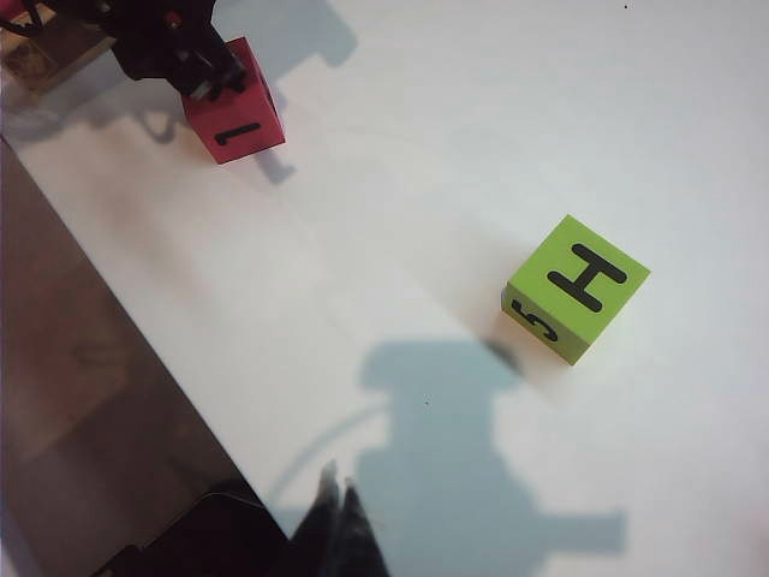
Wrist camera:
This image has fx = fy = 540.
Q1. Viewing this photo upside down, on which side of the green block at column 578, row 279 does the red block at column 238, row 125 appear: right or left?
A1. Right

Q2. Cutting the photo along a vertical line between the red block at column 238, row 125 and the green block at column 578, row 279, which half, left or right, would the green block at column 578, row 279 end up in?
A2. Right

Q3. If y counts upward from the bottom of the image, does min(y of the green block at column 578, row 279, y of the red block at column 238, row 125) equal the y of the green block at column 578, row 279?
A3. Yes

